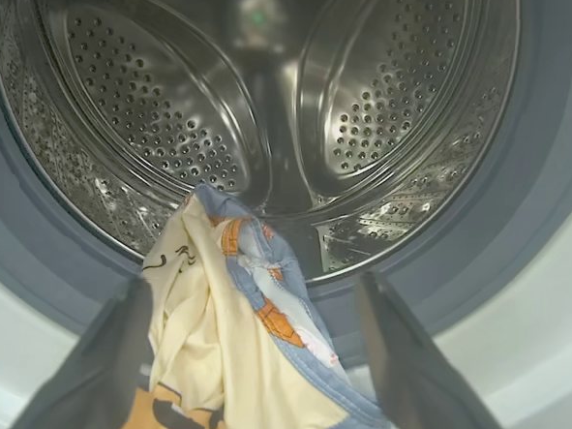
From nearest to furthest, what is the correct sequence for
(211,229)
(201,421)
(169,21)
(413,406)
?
1. (413,406)
2. (201,421)
3. (211,229)
4. (169,21)

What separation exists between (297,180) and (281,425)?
15.64 inches

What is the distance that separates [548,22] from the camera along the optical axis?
223 mm

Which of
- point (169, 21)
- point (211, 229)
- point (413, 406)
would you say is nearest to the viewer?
point (413, 406)

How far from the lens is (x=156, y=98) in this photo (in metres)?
0.575

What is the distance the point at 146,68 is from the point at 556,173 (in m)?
0.462

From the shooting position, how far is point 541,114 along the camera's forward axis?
0.779ft

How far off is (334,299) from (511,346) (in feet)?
0.362

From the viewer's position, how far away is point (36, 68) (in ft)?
1.720

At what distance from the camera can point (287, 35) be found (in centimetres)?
55.1

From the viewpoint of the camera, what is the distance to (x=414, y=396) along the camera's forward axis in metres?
0.074

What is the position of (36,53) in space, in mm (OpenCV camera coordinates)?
(-280, -180, 528)

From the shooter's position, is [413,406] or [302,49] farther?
[302,49]

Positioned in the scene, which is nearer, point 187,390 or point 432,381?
point 432,381

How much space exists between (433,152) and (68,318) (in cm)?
47.8

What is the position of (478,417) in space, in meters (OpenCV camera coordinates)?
(0.027, 0.029, 0.068)

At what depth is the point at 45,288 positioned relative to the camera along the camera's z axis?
25.8 centimetres

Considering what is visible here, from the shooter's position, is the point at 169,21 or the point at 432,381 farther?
the point at 169,21

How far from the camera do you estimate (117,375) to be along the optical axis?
8.2cm

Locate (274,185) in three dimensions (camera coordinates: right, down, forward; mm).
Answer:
(-17, -37, 632)

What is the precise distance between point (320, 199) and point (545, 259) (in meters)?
0.392

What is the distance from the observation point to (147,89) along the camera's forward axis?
1.868 feet

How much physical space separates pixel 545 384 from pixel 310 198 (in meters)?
0.393
